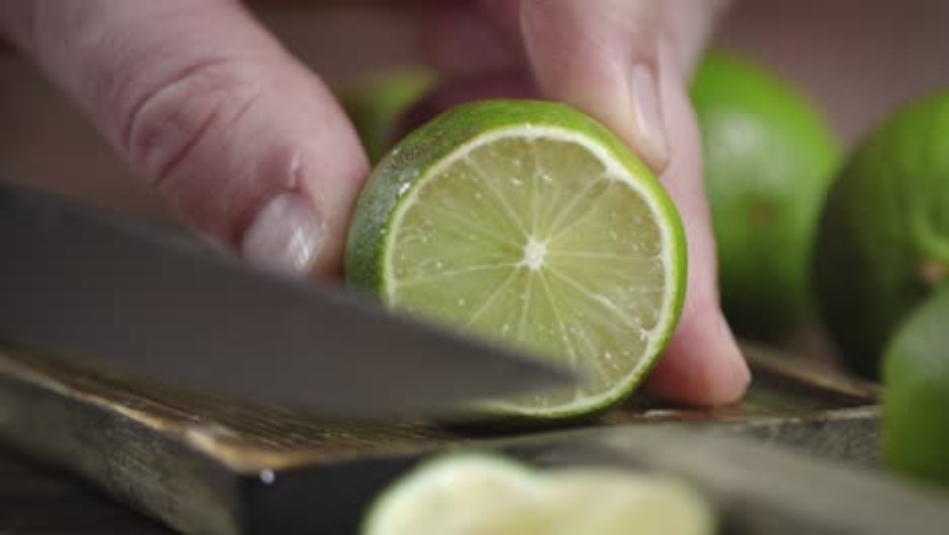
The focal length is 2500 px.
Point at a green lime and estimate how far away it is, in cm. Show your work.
Position in the image: (526, 244)
Edge pixels: (384, 163), (672, 329)
Apparent size = sqrt((672 - 384)^2 + (329 - 163)^2) = 332 px
True size ≈ 4.6 cm
Distance = focal length * true size / apparent size = 2500 * 4.6 / 332 = 34.6 cm
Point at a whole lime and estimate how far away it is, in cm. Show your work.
Position in the image: (761, 191)
Edge pixels: (747, 61), (775, 337)
Apparent size = sqrt((775 - 747)^2 + (337 - 61)^2) = 277 px
True size ≈ 5.1 cm
Distance = focal length * true size / apparent size = 2500 * 5.1 / 277 = 46.0 cm
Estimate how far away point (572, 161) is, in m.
0.347
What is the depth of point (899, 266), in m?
0.398
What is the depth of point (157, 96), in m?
0.373
